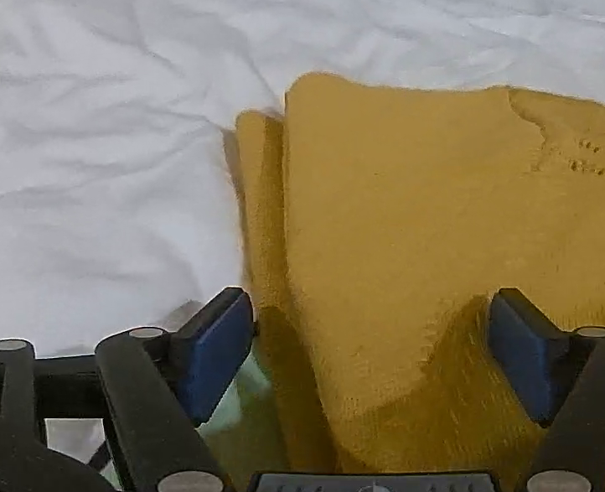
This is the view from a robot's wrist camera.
Input: The white bedsheet located at (45, 38) to point (276, 108), how far? Use centimetres. Roughly is fine.
Output: 11 cm.
Input: Point (49, 130) to point (539, 12), how far? Use centimetres. Roughly is fine.
Output: 26 cm.
Input: Point (578, 241) to point (535, 149), how far? Use centimetres. Roughly is fine.
Output: 4 cm.
Input: Point (520, 0) to point (408, 177), how far? Use centimetres. Roughly is fine.
Output: 20 cm.
Input: What's the camera's distance to the white bedsheet located at (45, 38)? Use centimetres. Roughly is fine.
Output: 24 cm.
Input: Work out which of point (276, 108) and point (539, 12) is closer to the camera.
Output: Point (276, 108).
